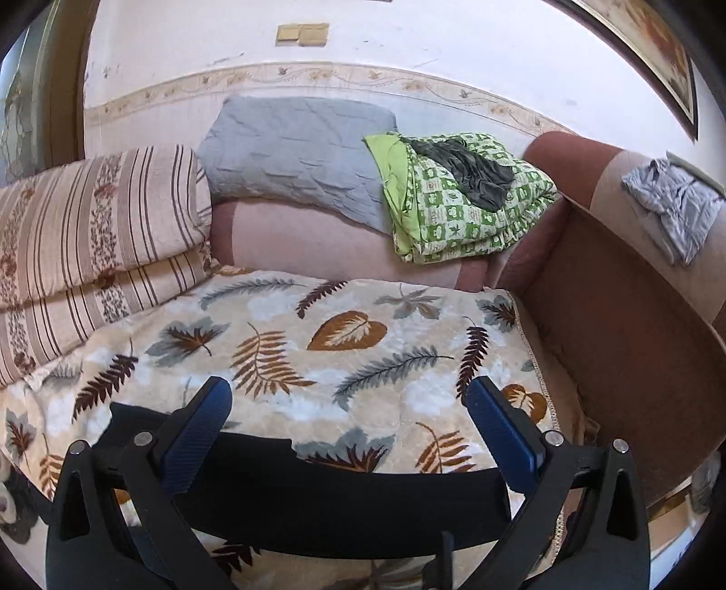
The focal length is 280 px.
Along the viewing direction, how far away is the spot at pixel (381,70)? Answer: 26.0 in
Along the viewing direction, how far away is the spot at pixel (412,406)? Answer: 15.8 in
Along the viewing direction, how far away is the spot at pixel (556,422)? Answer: 14.8 in
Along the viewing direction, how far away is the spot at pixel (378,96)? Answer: 27.9 in
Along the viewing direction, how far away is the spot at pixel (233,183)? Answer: 24.8 in
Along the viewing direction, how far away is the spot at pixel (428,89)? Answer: 26.8 in
